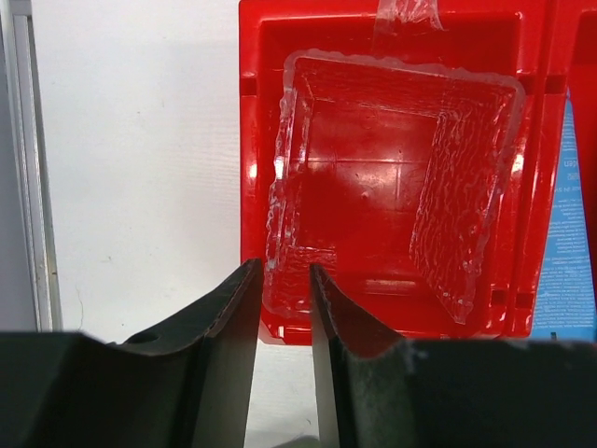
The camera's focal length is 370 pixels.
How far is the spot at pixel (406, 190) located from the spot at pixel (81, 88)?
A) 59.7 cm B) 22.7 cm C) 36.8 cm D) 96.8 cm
B
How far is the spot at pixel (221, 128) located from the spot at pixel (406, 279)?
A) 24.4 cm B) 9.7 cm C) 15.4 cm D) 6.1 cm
C
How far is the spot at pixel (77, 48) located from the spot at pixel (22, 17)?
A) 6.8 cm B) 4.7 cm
B
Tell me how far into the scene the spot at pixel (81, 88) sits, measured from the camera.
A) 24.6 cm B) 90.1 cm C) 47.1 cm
A
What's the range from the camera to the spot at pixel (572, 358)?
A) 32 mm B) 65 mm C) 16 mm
A
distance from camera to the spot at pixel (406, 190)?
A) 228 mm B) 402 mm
A
